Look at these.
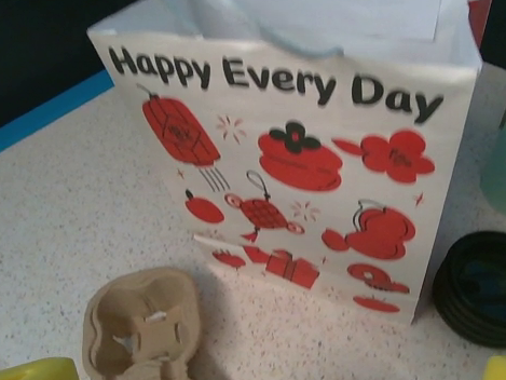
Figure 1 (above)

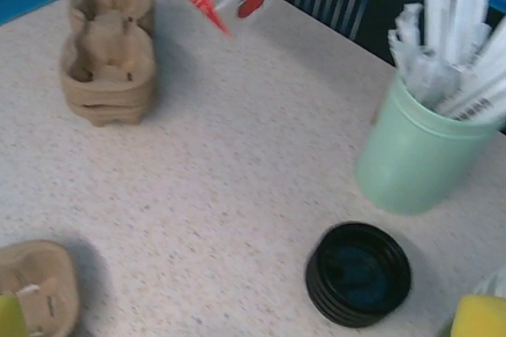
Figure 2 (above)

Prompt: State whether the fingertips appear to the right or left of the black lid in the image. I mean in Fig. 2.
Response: left

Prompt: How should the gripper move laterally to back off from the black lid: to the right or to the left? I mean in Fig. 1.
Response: left

